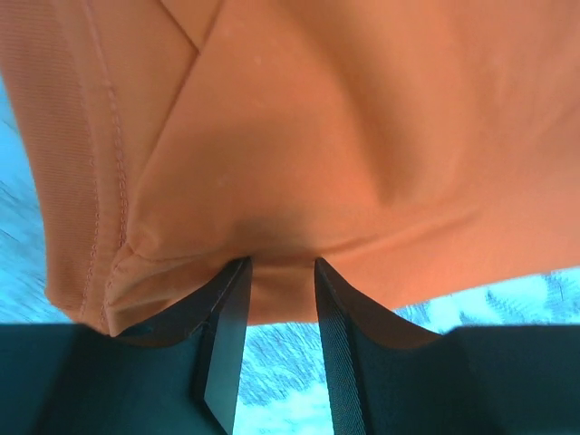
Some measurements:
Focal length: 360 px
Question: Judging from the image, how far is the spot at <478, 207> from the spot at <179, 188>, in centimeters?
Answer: 12.6cm.

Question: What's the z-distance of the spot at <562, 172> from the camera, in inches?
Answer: 6.0in.

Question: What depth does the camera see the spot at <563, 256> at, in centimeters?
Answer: 18.4cm.

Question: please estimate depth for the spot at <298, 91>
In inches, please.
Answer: 4.4in.

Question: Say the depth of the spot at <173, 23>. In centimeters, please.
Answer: 9.5cm.

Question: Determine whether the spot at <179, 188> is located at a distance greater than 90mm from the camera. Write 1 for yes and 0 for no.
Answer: 1

